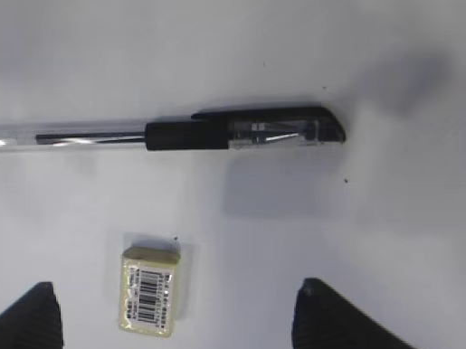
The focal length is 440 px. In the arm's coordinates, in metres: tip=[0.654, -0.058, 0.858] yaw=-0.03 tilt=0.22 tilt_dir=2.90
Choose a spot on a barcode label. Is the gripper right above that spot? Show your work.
Barcode label: pixel (151, 284)
Going straight down, the gripper lands at: (202, 212)
Error right in the picture: about -0.017 m
Error up in the picture: about -0.026 m
Picture right, in the arm's axes = (cos(yaw), sin(yaw)) = (cos(-0.03), sin(-0.03)) = (1.000, -0.030)
Picture up, in the arm's axes = (-sin(yaw), cos(yaw)) = (0.030, 1.000)
Move = error right * picture right + error up * picture up = -0.017 * (1.000, -0.030) + (-0.026) * (0.030, 1.000) = (-0.018, -0.025) m
Goal = tip + move = (0.654, -0.058) + (-0.018, -0.025) = (0.636, -0.083) m
Distance to move = sqrt((-0.018)^2 + (-0.025)^2) = 0.031 m
Lined up (within 0.02 m)? 0.031 >= 0.02, so no
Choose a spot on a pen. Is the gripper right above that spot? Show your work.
Pen: pixel (296, 126)
Going straight down, the gripper lands at: (202, 212)
Error right in the picture: about 0.031 m
Error up in the picture: about 0.036 m
Picture right, in the arm's axes = (cos(yaw), sin(yaw)) = (cos(-0.03), sin(-0.03)) = (1.000, -0.030)
Picture up, in the arm's axes = (-sin(yaw), cos(yaw)) = (0.030, 1.000)
Move = error right * picture right + error up * picture up = 0.031 * (1.000, -0.030) + 0.036 * (0.030, 1.000) = (0.032, 0.035) m
Goal = tip + move = (0.654, -0.058) + (0.032, 0.035) = (0.686, -0.023) m
Distance to move = sqrt(0.032^2 + 0.035^2) = 0.047 m
Lined up (within 0.02 m)? 0.047 >= 0.02, so no
